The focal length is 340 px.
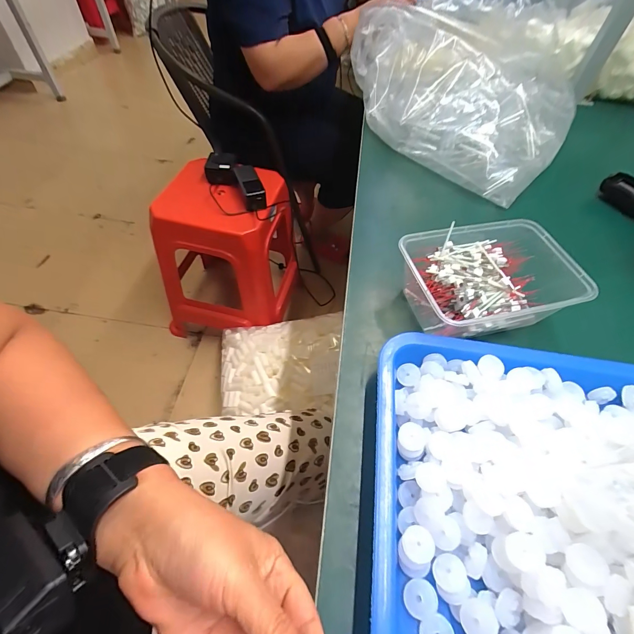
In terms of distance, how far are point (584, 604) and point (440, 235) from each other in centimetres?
30.3

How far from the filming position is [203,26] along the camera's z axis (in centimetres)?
106.0

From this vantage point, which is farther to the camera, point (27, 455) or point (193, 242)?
point (193, 242)

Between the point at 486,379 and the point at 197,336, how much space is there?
3.472 feet

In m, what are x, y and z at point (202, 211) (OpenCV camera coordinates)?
(-0.290, -0.269, 0.870)

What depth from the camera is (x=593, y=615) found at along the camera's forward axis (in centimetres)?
19.8

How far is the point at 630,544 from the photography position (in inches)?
8.25

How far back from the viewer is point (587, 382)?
0.311m

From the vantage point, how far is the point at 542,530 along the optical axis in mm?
229

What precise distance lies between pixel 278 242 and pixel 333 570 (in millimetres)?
1104

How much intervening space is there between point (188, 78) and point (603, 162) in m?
1.033

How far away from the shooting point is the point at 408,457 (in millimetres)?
270

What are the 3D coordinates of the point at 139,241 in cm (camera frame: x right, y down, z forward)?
(-77.1, -32.7, 148.4)

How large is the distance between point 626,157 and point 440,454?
2.666 ft

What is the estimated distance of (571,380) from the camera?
0.311 meters

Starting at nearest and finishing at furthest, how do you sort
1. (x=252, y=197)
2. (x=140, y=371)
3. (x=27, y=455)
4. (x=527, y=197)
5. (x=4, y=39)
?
(x=27, y=455) → (x=527, y=197) → (x=252, y=197) → (x=140, y=371) → (x=4, y=39)

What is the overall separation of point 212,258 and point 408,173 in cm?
97.6

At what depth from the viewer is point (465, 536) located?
235 mm

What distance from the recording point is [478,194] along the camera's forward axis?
20.05 inches

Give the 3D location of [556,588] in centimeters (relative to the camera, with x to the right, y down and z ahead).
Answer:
(14.4, 16.3, 20.6)

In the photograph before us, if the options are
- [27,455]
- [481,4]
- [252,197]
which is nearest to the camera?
[27,455]

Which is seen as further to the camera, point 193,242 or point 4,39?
point 4,39

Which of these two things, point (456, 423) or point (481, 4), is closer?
point (456, 423)
